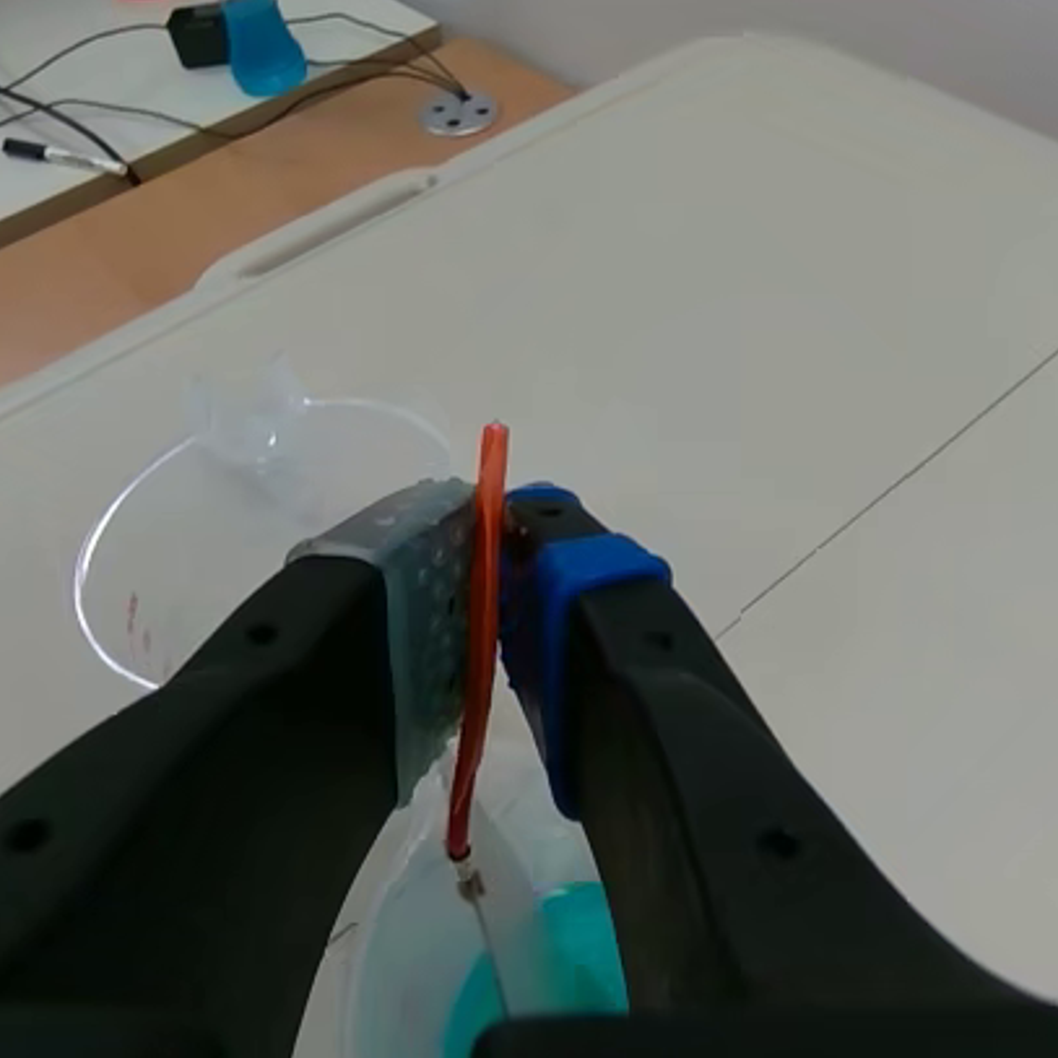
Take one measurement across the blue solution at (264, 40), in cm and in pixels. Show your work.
Actual size ~ 5.8 cm
Opposite edges: (230, 58), (286, 30)
Apparent size = sqrt((286 - 230)**2 + (58 - 30)**2) = 63 px
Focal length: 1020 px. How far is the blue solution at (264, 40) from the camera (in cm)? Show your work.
Distance from the camera = focal length * actual size / apparent size = 1020 * 5.8 / 63 = 93.9 cm
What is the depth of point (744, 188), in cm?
45.6
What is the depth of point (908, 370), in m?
0.38
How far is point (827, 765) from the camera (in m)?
0.29
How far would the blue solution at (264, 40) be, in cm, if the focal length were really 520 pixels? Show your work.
Distance from the camera = focal length * actual size / apparent size = 520 * 5.8 / 63 = 47.9 cm
